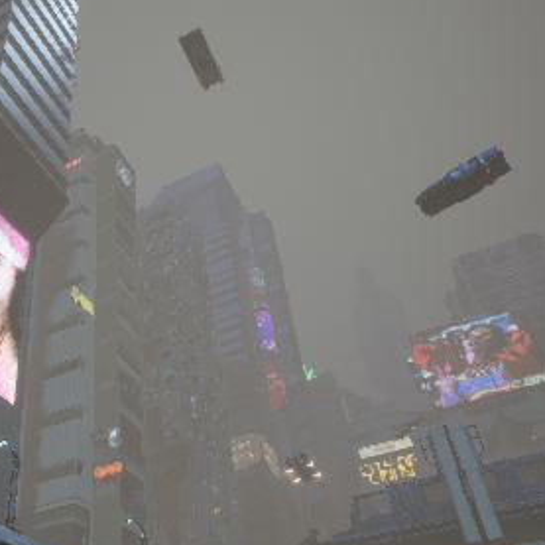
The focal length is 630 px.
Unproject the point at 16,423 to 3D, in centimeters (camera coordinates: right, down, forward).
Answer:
(-1585, 937, 3588)

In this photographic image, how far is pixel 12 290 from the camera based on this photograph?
4391 centimetres

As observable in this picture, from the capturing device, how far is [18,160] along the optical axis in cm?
4355

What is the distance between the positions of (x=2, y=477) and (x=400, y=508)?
26.9m

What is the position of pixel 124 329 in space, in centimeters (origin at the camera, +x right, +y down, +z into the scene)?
(-1765, 682, 7186)

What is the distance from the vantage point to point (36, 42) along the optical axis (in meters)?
53.1

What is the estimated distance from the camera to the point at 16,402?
36.7m

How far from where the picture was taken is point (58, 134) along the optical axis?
5059 centimetres

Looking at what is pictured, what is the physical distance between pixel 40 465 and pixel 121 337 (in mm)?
17958

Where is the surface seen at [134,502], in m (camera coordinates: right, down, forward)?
(-13.78, 22.96, 59.03)

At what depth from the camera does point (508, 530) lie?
140ft

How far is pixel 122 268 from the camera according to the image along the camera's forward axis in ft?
256

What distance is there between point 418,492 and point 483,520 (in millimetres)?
4579

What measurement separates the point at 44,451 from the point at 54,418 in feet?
12.5

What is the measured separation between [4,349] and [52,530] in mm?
20655

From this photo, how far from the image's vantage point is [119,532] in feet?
176

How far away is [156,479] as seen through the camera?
75.5 m
